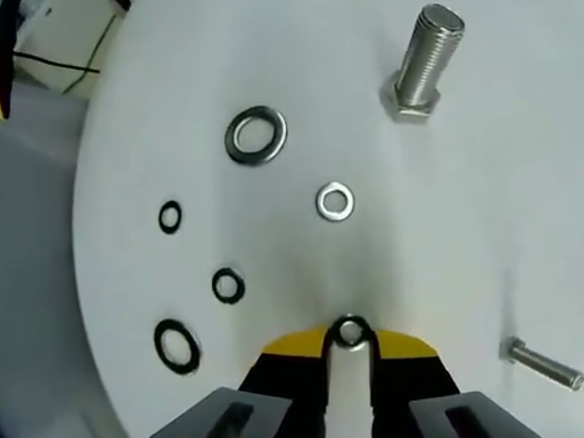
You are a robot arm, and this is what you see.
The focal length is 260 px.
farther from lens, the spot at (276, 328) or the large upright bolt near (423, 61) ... spot at (276, 328)
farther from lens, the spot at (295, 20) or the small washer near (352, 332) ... spot at (295, 20)
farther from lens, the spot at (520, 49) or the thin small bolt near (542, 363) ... spot at (520, 49)
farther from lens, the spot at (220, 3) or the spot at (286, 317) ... spot at (220, 3)
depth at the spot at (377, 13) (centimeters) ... 14.2
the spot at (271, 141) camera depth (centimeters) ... 13.7
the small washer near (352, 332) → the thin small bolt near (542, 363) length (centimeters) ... 10.1
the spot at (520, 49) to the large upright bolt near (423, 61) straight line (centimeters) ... 15.1
